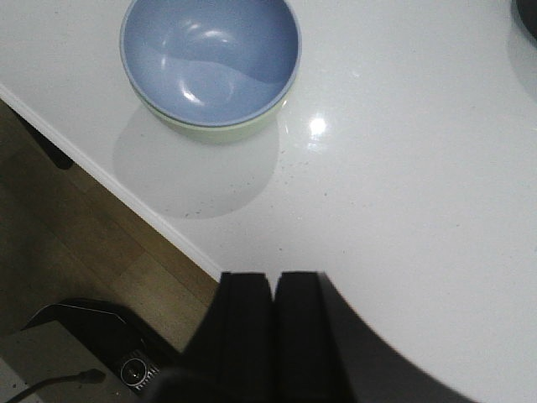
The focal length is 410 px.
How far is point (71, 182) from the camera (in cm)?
126.8
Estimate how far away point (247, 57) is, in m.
0.366
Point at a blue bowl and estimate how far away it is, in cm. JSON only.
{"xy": [211, 63], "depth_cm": 36.8}
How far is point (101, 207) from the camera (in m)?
1.241
